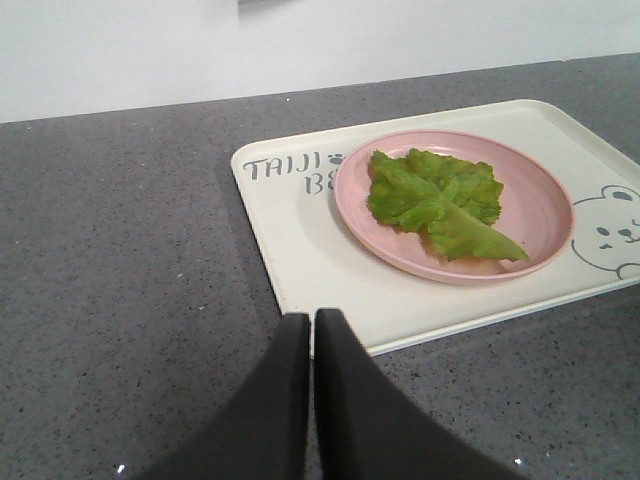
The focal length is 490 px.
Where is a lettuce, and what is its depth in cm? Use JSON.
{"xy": [441, 197], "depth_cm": 41.2}
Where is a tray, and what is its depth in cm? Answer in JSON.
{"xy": [318, 267], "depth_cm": 38.9}
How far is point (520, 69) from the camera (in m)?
0.68
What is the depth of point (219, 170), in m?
0.49
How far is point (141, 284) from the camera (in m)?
0.38
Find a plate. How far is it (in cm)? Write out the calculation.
Position in the image: (536, 219)
Edges: (335, 181), (572, 233)
Apparent span = sqrt((572 - 335)**2 + (233 - 181)**2) = 243 px
Actual span ~ 19.4 cm
Distance from the camera = focal length * actual span / apparent span = 490 * 19.4 / 243 = 39.1 cm
